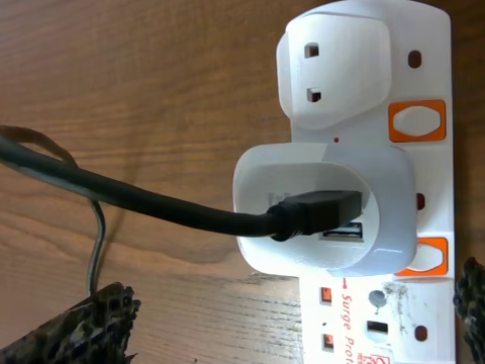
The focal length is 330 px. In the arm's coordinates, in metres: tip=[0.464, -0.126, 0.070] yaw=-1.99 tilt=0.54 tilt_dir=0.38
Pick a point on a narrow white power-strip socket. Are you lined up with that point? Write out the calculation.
Narrow white power-strip socket: pixel (364, 51)
Going straight down, the gripper lands at: (306, 276)
Gap right in the picture ~ 0.014 m
Gap up in the picture ~ 0.083 m
Picture right, in the arm's axes = (cos(yaw), sin(yaw)) = (cos(-1.99), sin(-1.99)) = (-0.407, -0.913)
Picture up, in the arm's axes = (-sin(yaw), cos(yaw)) = (0.913, -0.407)
Move = gap right * picture right + gap up * picture up = 0.014 * (-0.407, -0.913) + 0.083 * (0.913, -0.407) = (0.070, -0.047) m
Goal = tip + move = (0.464, -0.126) + (0.070, -0.047) = (0.534, -0.173) m
Distance to move = sqrt(0.070**2 + (-0.047)**2) = 0.084 m
Lined up (within 0.02 m)? 0.084 >= 0.02, so no
